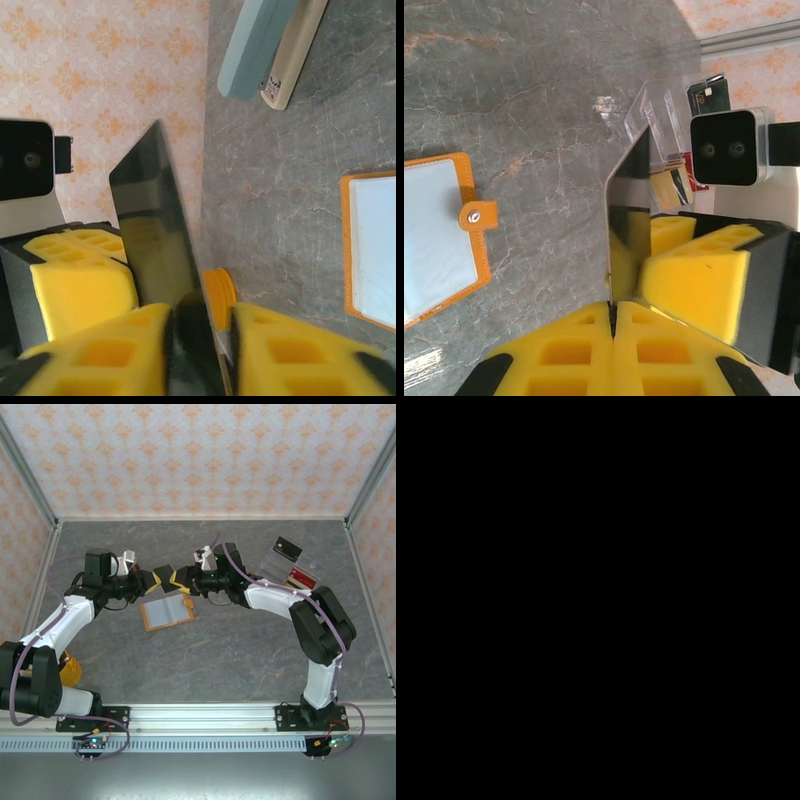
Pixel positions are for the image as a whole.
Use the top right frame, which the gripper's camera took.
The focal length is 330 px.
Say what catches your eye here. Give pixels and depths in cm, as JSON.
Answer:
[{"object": "dark credit card", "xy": [626, 198], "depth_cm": 9.3}]

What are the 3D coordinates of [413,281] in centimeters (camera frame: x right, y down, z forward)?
(-11.8, 5.3, 20.5)

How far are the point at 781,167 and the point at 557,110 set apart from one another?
224mm

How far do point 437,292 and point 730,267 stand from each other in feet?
0.631

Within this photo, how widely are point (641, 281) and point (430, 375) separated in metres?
0.196

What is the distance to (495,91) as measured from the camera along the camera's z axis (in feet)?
0.865

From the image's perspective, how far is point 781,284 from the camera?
14.3 cm

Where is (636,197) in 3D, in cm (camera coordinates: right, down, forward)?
(1.1, 0.0, 10.2)

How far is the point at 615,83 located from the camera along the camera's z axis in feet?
1.397

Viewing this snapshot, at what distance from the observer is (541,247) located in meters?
0.318

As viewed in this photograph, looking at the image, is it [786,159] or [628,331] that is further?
[786,159]

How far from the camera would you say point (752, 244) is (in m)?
0.127

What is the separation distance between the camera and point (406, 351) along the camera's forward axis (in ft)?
0.694

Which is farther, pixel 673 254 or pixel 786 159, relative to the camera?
pixel 786 159

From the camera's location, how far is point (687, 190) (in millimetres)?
537

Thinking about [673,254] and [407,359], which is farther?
[407,359]

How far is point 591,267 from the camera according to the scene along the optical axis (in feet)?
1.292

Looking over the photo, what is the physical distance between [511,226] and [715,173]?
180 millimetres
